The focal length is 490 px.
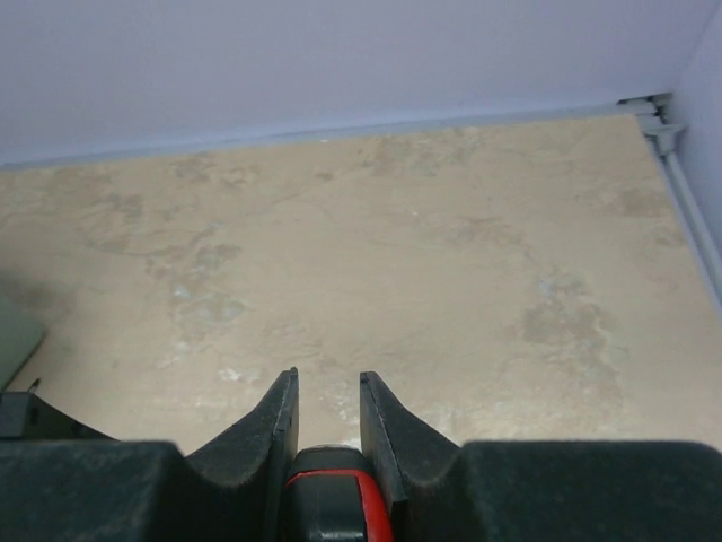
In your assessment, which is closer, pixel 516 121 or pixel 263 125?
pixel 516 121

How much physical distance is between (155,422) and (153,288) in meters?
0.169

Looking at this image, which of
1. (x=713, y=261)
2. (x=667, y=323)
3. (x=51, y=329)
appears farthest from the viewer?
(x=51, y=329)

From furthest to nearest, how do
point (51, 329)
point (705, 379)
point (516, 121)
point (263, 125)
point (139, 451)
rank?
point (263, 125) → point (516, 121) → point (51, 329) → point (705, 379) → point (139, 451)

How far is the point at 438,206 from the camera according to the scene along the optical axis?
60.1 centimetres

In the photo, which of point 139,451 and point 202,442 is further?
point 202,442

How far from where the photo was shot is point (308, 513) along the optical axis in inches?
3.18

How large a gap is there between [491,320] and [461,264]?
0.073 metres

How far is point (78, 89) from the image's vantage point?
669 mm

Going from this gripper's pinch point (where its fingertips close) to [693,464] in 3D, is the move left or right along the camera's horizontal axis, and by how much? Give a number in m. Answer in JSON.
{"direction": "right", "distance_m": 0.032}

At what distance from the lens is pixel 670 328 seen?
1.599 feet

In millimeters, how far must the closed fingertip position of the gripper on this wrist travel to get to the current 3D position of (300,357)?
378

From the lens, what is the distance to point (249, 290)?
0.568 meters

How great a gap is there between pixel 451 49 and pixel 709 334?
16.77 inches

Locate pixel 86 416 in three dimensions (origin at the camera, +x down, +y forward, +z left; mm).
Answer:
(156, 508, 296)

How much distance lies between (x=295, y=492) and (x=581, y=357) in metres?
0.458

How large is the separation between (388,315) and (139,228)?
0.362 meters

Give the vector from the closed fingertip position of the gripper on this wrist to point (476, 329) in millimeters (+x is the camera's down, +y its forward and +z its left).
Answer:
(32, 362, -127)

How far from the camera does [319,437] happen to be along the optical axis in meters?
0.469

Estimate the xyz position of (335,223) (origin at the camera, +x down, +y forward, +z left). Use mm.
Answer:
(-59, 607, 32)

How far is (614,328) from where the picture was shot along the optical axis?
49.4cm

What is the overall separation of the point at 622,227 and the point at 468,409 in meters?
0.273

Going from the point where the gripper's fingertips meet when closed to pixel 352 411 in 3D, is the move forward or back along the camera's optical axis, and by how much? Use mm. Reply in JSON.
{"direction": "forward", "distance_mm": 332}

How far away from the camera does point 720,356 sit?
46.8 cm

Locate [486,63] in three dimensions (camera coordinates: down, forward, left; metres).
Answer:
(-0.264, 0.634, -0.159)

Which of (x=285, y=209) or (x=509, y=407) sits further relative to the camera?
(x=285, y=209)

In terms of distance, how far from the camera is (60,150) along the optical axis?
0.758 m
